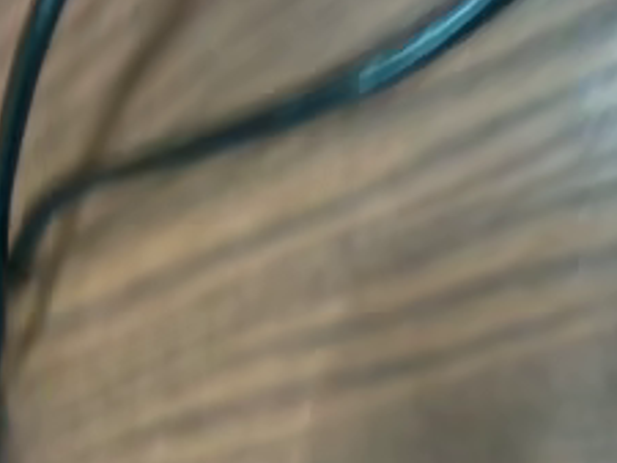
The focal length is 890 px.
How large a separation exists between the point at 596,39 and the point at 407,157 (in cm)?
3.8

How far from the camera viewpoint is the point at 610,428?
14.6 centimetres

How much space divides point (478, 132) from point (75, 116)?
0.091 meters

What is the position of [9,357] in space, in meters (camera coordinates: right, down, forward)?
(-0.071, 0.031, 0.222)

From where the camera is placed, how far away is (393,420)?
0.552 ft

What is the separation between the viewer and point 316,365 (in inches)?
6.90

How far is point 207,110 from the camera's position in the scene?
0.178m

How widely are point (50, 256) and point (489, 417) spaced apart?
0.107 m

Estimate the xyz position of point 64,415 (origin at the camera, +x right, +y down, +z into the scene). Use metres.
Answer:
(-0.057, 0.044, 0.216)

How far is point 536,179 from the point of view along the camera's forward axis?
0.145 m

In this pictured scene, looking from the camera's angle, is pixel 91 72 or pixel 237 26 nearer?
pixel 237 26

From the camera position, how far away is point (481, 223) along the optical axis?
0.152 m

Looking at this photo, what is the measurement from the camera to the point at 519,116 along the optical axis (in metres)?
0.145

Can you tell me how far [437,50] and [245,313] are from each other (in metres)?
0.067

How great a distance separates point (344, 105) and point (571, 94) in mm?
42

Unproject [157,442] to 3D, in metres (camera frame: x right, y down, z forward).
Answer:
(-0.033, 0.047, 0.201)

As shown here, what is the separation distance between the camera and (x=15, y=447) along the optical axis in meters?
0.227

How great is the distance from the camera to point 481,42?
14.7 centimetres
